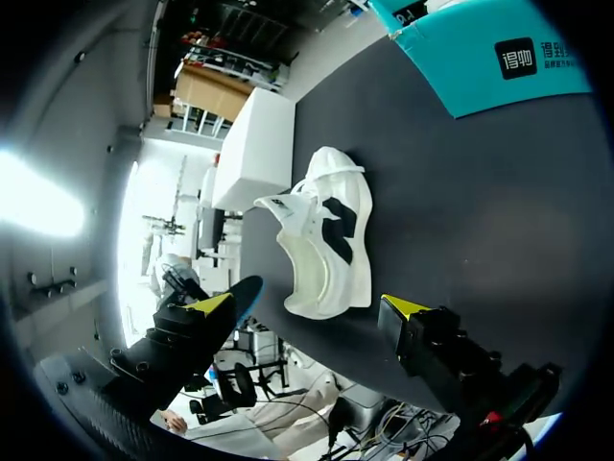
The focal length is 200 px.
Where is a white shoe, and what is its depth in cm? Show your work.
Location: (322, 216)
Endpoints: (306, 177), (345, 310)
Size in pixels = √((345 − 306)² + (310 − 177)²) = 139 px
True size ≈ 21.1 cm
Distance from the camera = focal length × true size ÷ size in pixels = 200 × 21.1 ÷ 139 = 30.4 cm
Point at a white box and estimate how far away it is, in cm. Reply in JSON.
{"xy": [254, 168], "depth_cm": 46.0}
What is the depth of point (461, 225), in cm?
19.1
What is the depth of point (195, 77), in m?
2.110
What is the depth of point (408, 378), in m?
0.204
